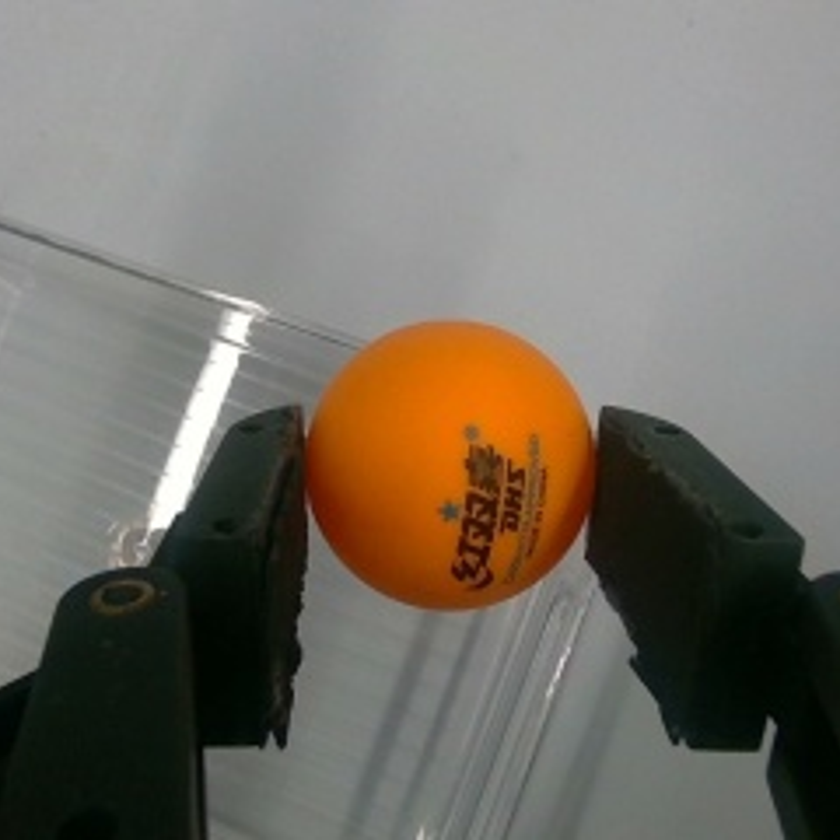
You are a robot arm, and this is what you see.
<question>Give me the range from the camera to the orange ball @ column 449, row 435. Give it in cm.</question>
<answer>7.8 cm</answer>
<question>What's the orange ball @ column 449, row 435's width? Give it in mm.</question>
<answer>33 mm</answer>
